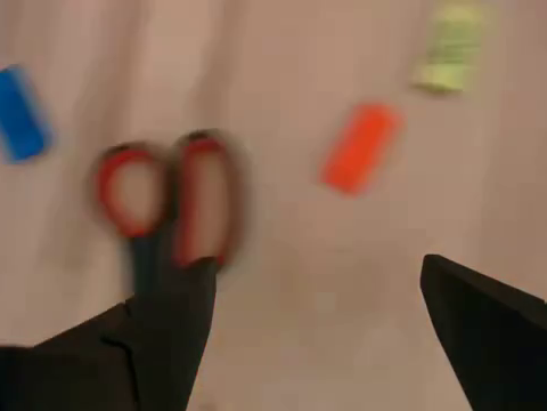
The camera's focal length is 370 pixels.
Looking through the camera, the spot at pixel [390, 322] is about 18.1 cm away.
The red-handled scissors at pixel [172, 211] are at a depth of 18.8 cm.
Straight-line distance, the yellow eraser at pixel [451, 46] to the red eraser at pixel [360, 146]: 7.3 cm.
The photo places the blue eraser at pixel [14, 111] at a depth of 19.2 cm.
The red eraser at pixel [360, 146] has a depth from the camera of 18.6 cm.
Measured point to point, the red-handled scissors at pixel [172, 211] and the spot at pixel [504, 113] are 17.8 cm apart.
